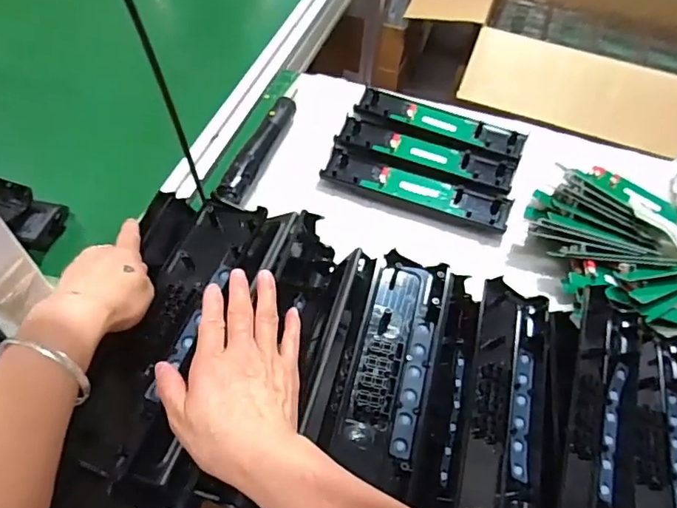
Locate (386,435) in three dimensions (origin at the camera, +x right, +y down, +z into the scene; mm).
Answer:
(39, 149, 421)

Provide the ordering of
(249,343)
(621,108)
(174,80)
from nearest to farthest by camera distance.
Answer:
(249,343) → (174,80) → (621,108)

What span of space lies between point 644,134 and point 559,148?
0.766m

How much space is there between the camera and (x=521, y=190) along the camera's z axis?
69.8cm

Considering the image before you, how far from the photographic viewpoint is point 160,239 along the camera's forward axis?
0.472 m

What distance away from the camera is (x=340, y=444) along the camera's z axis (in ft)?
1.370

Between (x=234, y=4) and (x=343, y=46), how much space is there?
325 millimetres

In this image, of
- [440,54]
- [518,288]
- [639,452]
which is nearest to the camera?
[639,452]

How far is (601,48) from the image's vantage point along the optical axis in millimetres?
1735

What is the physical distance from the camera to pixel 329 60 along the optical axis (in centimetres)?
158.4

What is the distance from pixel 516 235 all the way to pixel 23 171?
2.004 feet

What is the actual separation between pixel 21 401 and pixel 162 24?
126.6 cm

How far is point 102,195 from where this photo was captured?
27.39 inches

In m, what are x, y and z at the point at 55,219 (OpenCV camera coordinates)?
(-0.339, -0.041, 0.623)

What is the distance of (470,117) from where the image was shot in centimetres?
78.0

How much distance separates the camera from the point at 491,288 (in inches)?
20.91

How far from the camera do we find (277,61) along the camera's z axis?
0.883m

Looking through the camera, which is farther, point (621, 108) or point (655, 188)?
point (621, 108)

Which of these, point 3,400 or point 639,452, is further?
point 639,452

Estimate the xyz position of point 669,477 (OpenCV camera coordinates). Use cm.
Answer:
(28.9, 19.5, 44.9)

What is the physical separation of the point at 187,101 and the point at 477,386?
70.7 centimetres

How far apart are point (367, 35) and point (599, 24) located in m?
0.818
